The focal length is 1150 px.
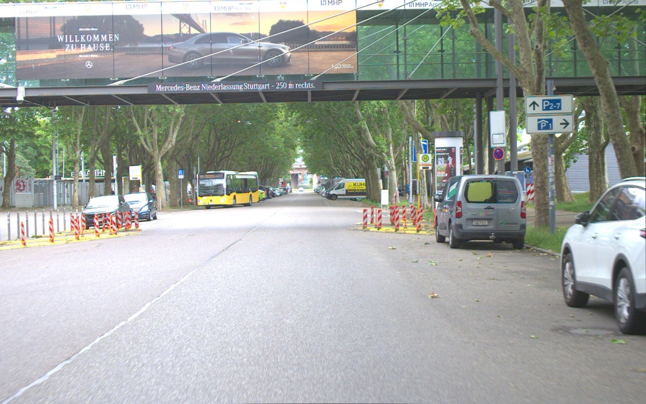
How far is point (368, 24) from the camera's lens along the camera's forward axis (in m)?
39.9

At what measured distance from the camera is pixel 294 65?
4045cm

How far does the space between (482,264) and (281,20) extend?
19999mm

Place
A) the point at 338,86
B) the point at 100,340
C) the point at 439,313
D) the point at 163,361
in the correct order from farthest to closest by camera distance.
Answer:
the point at 338,86
the point at 439,313
the point at 100,340
the point at 163,361

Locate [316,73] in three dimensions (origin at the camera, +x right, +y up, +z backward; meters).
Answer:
(-0.15, 4.34, -40.42)

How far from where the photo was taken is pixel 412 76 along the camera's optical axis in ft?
133

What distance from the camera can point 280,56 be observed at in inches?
1591

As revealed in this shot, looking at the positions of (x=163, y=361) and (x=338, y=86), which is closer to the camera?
(x=163, y=361)

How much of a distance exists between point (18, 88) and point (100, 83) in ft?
16.1

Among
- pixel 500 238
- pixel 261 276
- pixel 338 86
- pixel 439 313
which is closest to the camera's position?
pixel 439 313

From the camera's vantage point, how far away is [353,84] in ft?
131

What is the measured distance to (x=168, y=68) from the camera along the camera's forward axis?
4044 centimetres

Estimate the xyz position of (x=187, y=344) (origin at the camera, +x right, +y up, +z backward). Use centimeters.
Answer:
(-130, -142, -1129)

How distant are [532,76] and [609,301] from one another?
69.8ft

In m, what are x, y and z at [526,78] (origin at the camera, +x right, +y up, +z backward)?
(7.10, 4.08, -39.77)

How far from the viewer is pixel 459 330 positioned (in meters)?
12.4

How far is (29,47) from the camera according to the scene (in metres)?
40.5

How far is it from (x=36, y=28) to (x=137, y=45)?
11.7 feet

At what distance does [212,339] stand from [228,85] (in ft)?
94.2

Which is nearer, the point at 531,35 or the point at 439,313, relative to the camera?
the point at 439,313

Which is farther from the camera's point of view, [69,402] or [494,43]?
[494,43]

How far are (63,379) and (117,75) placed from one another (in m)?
32.1

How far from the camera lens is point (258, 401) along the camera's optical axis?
832 centimetres
